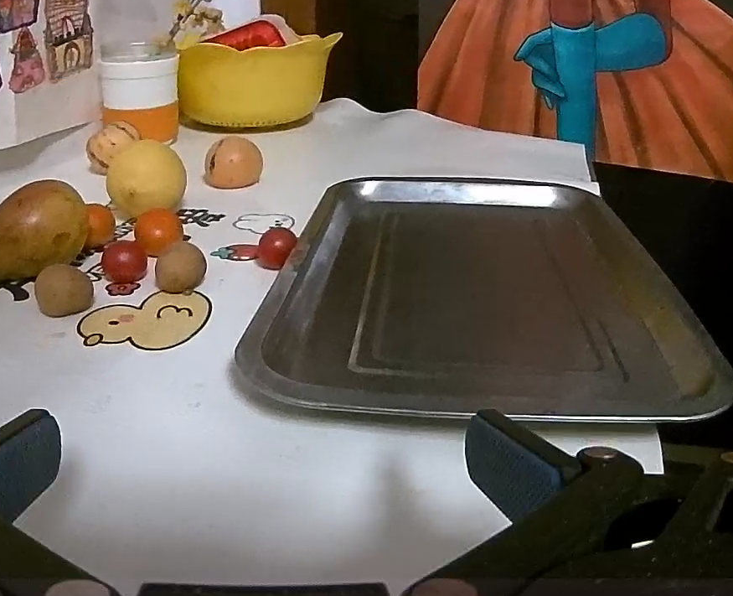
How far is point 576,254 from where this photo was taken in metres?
0.38

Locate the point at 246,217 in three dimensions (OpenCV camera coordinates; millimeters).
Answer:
(-83, -56, 431)

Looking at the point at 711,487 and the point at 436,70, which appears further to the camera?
the point at 436,70

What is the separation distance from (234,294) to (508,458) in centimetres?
23.5

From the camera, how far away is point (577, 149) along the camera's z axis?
2.219 feet

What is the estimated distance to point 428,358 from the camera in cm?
27.6

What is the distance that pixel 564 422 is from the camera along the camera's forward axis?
0.21 m

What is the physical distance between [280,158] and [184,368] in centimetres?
35.9

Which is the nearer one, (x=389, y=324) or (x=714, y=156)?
(x=389, y=324)

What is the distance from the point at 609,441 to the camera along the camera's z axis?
0.22 metres

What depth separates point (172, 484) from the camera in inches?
7.81

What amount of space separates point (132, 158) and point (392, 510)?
306mm

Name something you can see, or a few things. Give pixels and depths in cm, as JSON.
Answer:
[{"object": "rectangular metal tray", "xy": [673, 400], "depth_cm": 21.6}, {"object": "large egg-shaped mango", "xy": [30, 231], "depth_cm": 30.2}, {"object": "white-and-orange cylindrical cup", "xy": [136, 97], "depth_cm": 56.2}, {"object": "round pale-yellow fruit", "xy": [147, 176], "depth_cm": 39.1}, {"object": "glossy yellow bowl", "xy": [257, 83], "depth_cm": 61.9}]

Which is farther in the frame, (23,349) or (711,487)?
(23,349)

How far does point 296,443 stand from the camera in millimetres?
223

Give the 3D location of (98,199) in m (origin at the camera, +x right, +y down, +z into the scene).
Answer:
(-0.211, -0.078, 0.460)

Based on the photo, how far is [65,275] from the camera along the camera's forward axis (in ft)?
0.94

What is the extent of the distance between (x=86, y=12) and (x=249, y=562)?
0.57 metres
